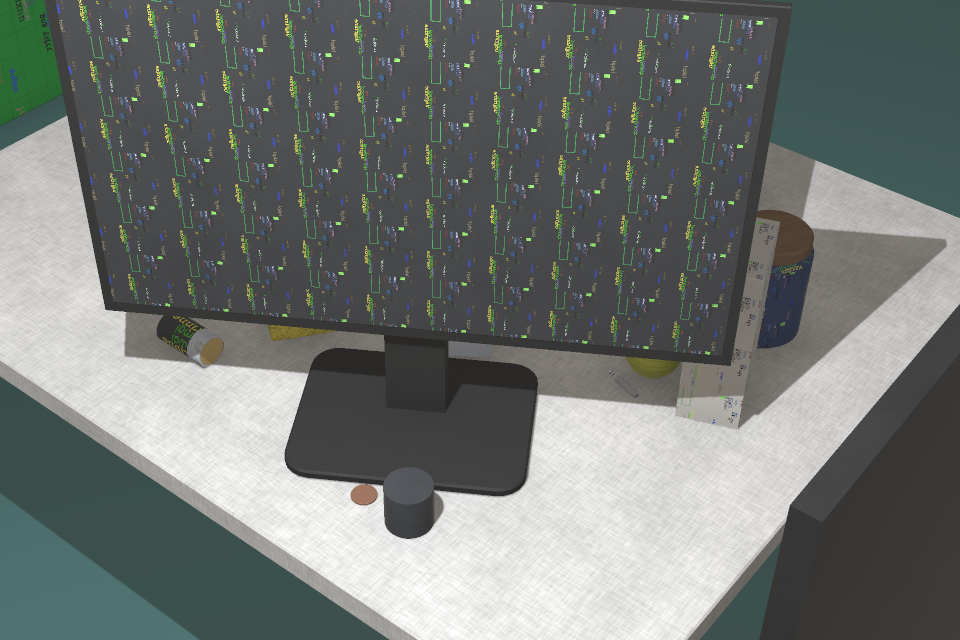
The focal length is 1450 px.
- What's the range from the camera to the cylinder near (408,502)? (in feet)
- ~4.0 ft
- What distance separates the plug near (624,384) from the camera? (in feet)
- ~4.6 ft
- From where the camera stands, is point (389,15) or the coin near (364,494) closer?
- point (389,15)
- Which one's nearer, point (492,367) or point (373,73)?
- point (373,73)
